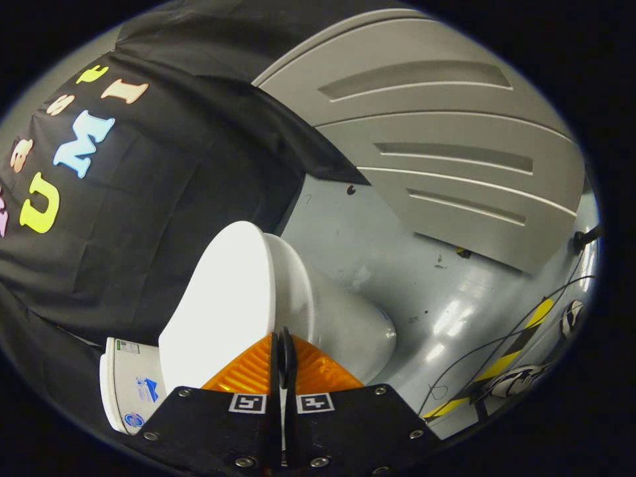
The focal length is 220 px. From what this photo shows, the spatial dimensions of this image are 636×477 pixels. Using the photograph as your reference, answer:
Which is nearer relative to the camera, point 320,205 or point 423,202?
point 423,202

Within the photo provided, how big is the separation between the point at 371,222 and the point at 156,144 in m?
1.03

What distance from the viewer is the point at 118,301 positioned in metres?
0.69

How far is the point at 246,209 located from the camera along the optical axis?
41.72 inches

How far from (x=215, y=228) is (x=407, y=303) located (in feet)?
2.98

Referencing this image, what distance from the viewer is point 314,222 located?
936 millimetres

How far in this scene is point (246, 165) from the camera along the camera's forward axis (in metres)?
1.02

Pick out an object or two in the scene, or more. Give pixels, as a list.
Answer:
- bowl (346, 324)
- tank (124, 387)

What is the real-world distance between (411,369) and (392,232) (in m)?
0.46

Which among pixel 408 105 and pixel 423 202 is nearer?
pixel 408 105

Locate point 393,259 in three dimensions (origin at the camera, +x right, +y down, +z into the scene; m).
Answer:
(0.226, 0.068, 0.619)

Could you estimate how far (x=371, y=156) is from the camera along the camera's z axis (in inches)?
11.27

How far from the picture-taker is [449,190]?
0.25 meters

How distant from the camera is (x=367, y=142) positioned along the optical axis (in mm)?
256

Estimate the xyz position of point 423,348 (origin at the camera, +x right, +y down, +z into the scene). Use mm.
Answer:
(272, 299, 422)

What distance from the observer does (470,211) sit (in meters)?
0.25

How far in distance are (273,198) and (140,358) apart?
103.7 cm

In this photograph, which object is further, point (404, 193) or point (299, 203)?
point (299, 203)
